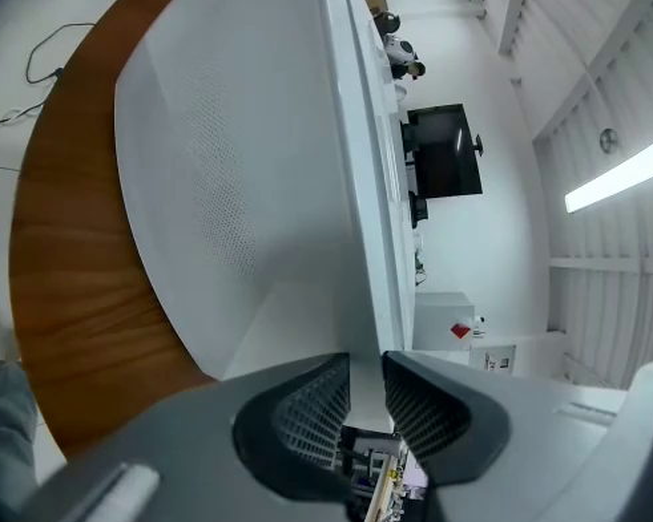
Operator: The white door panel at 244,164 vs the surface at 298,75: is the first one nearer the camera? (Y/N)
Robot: N
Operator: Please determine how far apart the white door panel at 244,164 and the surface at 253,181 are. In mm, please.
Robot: roughly 11mm
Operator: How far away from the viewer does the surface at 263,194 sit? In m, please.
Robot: roughly 0.100m
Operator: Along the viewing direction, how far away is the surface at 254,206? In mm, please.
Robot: roughly 104mm
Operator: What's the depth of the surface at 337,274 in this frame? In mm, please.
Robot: roughly 100mm
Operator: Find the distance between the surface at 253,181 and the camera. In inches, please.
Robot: roughly 3.9in
